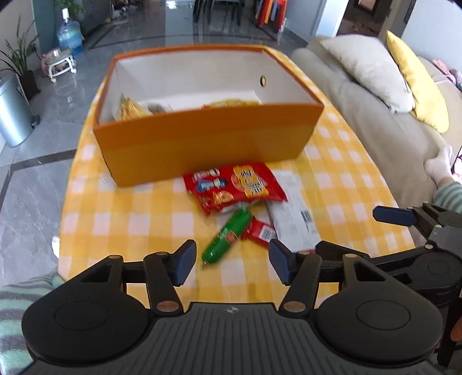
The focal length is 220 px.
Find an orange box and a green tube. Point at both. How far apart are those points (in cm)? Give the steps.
Orange box: pixel (188, 138), depth: about 24.1 cm
Green tube: pixel (241, 219), depth: about 25.8 cm
Offset in the image plane: about 11.3 cm
Depth offset = 25.8 - 24.1 = 1.7 cm
Total distance = sqrt(offset in the image plane^2 + depth offset^2) = sqrt(11.3^2 + 1.7^2) = 11.4 cm
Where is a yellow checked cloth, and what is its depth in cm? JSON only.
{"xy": [137, 221], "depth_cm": 25.5}
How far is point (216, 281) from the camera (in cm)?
23.2
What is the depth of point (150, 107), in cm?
32.5
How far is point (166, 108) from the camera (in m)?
0.37
